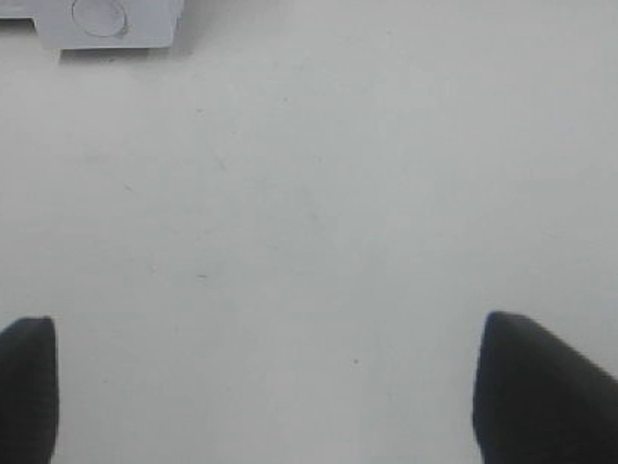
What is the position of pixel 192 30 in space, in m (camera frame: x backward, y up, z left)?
(-0.542, 0.149, 0.087)

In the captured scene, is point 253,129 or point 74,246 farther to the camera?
point 253,129

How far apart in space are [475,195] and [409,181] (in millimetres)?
39

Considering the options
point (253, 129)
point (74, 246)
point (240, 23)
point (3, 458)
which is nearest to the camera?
point (3, 458)

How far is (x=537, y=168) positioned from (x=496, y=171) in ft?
0.083

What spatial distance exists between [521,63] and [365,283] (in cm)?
21.2

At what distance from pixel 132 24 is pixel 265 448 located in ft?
0.950

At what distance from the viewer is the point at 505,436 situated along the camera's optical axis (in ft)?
0.373

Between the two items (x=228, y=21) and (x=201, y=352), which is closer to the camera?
(x=201, y=352)

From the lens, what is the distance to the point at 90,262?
422 millimetres

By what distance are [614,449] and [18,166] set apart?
1.453 feet

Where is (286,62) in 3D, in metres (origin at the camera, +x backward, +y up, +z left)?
(-0.520, 0.120, 0.016)

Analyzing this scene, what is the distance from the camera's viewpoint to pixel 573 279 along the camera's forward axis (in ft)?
1.367

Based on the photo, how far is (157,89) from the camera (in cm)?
50.6

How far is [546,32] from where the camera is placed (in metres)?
0.537

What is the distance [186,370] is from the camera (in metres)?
0.384

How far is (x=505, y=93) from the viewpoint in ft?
1.643

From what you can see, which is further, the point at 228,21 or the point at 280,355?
the point at 228,21

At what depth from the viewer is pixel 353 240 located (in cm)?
43.0

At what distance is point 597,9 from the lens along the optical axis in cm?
55.2

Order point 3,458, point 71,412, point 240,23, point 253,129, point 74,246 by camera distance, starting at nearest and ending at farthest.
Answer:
1. point 3,458
2. point 71,412
3. point 74,246
4. point 253,129
5. point 240,23

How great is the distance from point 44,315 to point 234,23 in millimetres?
262

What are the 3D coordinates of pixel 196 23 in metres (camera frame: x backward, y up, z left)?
(-0.547, 0.156, 0.084)
